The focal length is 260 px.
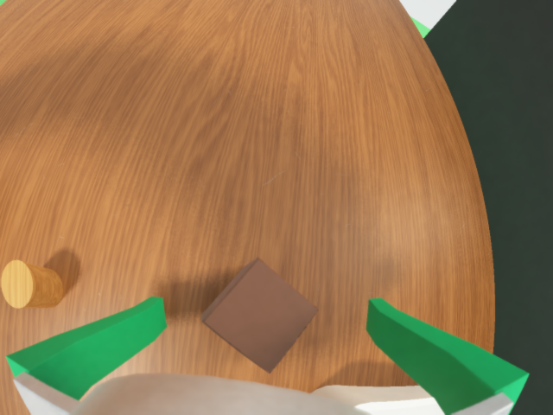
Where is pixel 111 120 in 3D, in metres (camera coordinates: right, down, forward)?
(-0.131, -0.069, 0.167)

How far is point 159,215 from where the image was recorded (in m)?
0.16

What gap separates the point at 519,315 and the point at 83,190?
766mm

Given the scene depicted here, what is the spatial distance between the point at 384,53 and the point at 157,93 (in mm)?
331

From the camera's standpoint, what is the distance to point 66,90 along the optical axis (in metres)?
0.16

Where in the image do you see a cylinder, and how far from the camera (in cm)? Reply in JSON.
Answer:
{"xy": [30, 286], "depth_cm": 8.7}

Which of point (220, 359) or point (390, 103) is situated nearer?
point (220, 359)

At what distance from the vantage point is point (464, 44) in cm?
61.1

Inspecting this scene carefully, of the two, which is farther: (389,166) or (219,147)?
(389,166)

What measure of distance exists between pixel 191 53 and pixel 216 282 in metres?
0.21

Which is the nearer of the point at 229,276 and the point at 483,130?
the point at 229,276

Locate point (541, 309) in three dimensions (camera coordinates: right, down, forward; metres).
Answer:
(0.571, 0.221, 0.310)

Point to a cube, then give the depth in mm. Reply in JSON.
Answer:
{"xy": [259, 315], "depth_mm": 116}

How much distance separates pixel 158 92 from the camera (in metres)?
0.19

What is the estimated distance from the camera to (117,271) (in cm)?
13.7

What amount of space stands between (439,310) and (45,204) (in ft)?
1.12

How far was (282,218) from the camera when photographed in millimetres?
182

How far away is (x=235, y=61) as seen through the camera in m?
0.22

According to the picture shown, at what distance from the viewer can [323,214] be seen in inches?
7.61
